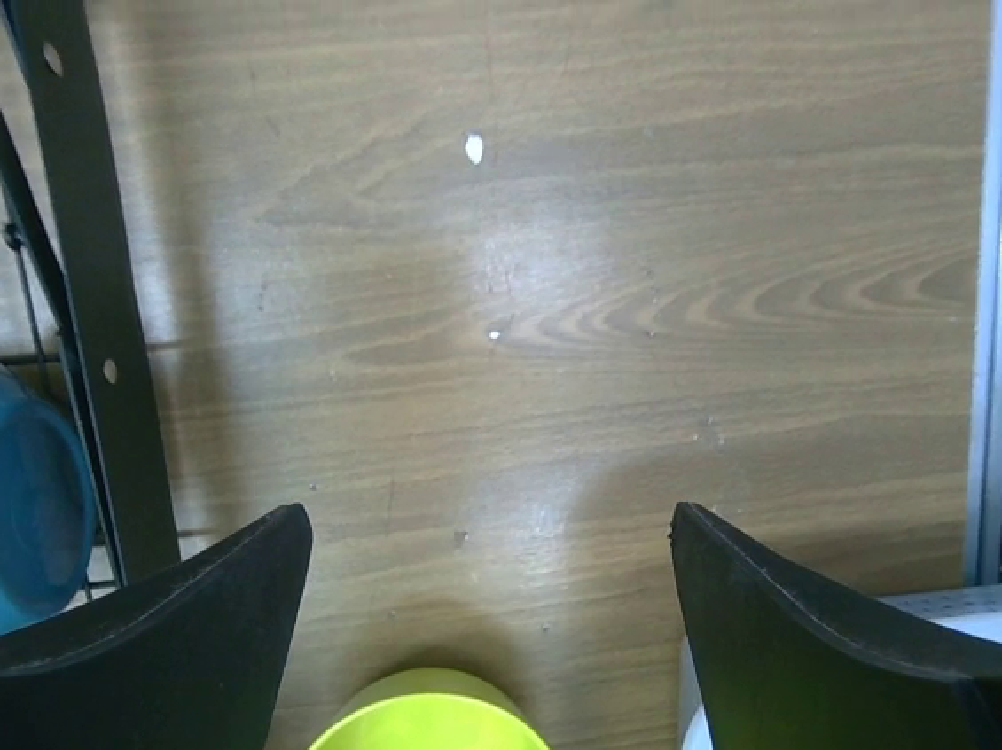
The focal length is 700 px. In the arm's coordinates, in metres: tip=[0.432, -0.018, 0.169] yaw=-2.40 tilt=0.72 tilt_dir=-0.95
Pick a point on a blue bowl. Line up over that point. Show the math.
Blue bowl: at (20, 509)
Going straight down, the gripper lands at: (464, 419)
Offset right in the image ≈ -0.138 m
Offset up in the image ≈ -0.013 m
Image right, in the arm's axes = (cos(yaw), sin(yaw)) = (cos(-2.40), sin(-2.40)) = (-0.737, -0.675)
Image up, in the arm's axes = (-sin(yaw), cos(yaw)) = (0.675, -0.737)
Move = offset right * image right + offset up * image up = -0.138 * (-0.737, -0.675) + (-0.013) * (0.675, -0.737) = (0.093, 0.103) m
Goal = tip + move = (0.432, -0.018) + (0.093, 0.103) = (0.525, 0.085) m
Distance to move = sqrt(0.093^2 + 0.103^2) = 0.139 m
Lined up before the move (within 0.02 m)? 0.139 >= 0.02, so no
